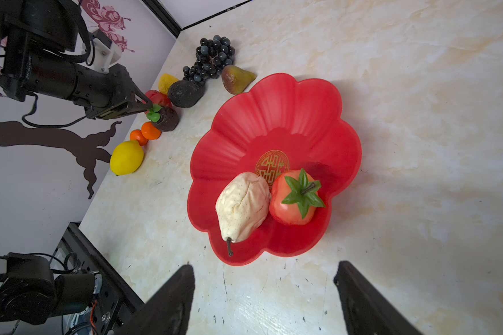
(1) Tell me how much farther the gripper must advance to line up with the pear at pixel (237,77). Use millimetres. Reply in plain English.
Solution: The approach-axis offset between the TCP and the pear at pixel (237,77) is 345 mm.
(2) From the jaws, how far left or right is the pear at pixel (237,77) (millimetres)? Reply in plain English.
Solution: The left/right displacement of the pear at pixel (237,77) relative to the tool tip is 59 mm to the left.
(3) Along the approach axis only, how far from the fingertips to the green calyx at pixel (304,196) (millimetres)? Reply in plain English.
Solution: In the pointing direction, the distance still to close between the jaws and the green calyx at pixel (304,196) is 105 mm.
